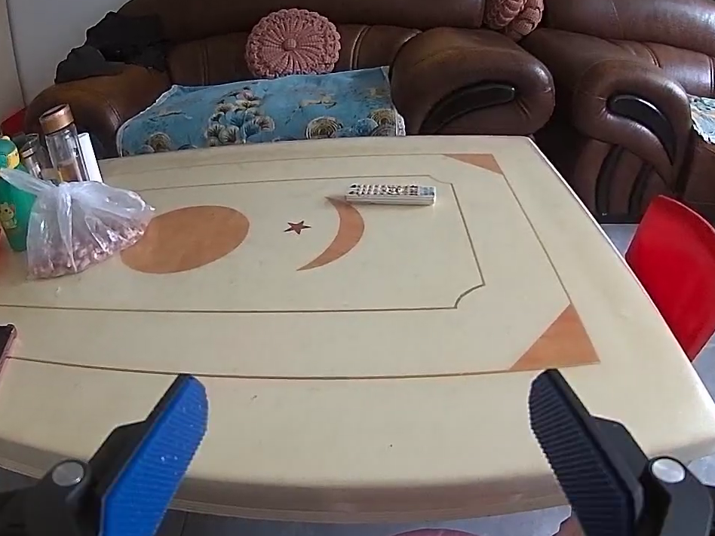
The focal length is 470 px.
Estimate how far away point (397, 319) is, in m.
0.504
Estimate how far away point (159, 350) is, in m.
0.468
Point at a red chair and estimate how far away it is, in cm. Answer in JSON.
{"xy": [685, 274], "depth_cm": 61.8}
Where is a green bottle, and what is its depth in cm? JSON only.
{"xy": [5, 202], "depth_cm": 59.8}
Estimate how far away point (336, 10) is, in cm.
168.5
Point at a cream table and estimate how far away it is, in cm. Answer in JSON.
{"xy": [296, 345], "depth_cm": 47.5}
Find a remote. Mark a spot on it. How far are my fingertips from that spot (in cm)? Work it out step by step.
Where the fingertips would meet: at (371, 378), depth ≈ 13.1 cm
Remote: at (391, 192), depth ≈ 71.7 cm
Ahead = object depth - fingertip depth = 71.7 - 13.1 = 58.6 cm
Right of the fingertips ≈ 3.0 cm
Down from the fingertips ≈ -13.5 cm
Distance = sqrt(ahead^2 + right^2 + down^2) = sqrt(58.6^2 + 3.0^2 + (-13.5)^2) = 60.2 cm
